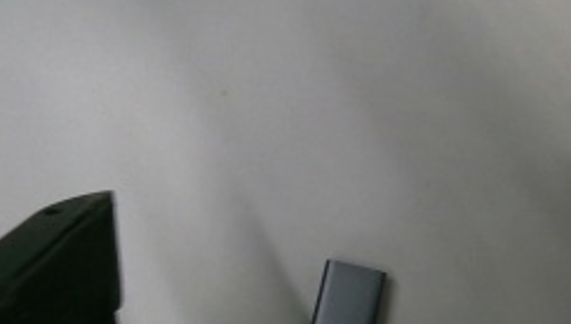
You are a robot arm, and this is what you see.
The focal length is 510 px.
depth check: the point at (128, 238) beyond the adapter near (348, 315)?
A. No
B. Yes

B

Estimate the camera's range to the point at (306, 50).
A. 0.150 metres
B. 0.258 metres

A

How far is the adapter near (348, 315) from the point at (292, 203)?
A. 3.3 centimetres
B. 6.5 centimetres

A

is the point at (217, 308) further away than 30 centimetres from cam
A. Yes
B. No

B

